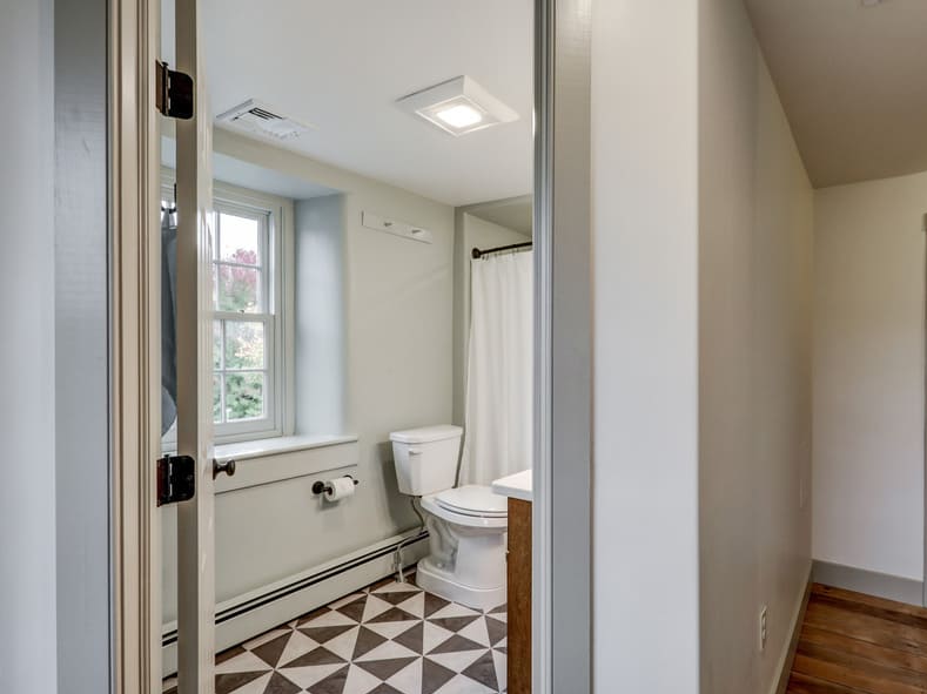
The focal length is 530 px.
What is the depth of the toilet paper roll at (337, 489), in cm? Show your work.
Edges: (323, 492), (357, 485)
True size ~ 17.8 cm
Apparent size = sqrt((357 - 323)**2 + (492 - 485)**2) = 35 px
Depth = focal length * true size / apparent size = 530 * 17.8 / 35 = 269.5 cm
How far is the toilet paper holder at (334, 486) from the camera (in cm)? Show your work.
Edges: (311, 493), (358, 482)
True size ~ 24.4 cm
Apparent size = sqrt((358 - 311)**2 + (493 - 482)**2) = 48 px
Depth = focal length * true size / apparent size = 530 * 24.4 / 48 = 269.4 cm
